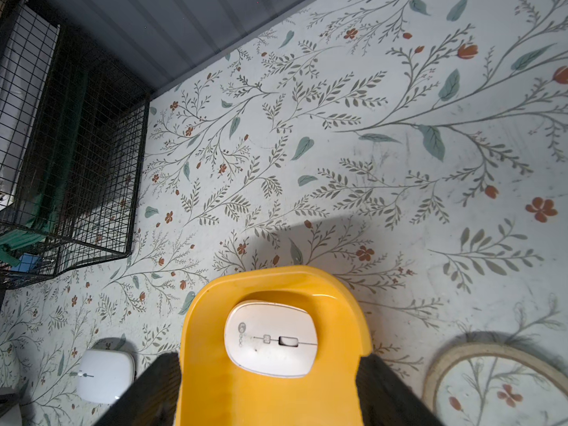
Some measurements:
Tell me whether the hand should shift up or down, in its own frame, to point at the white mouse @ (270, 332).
down
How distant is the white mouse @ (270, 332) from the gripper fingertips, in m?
0.149 meters
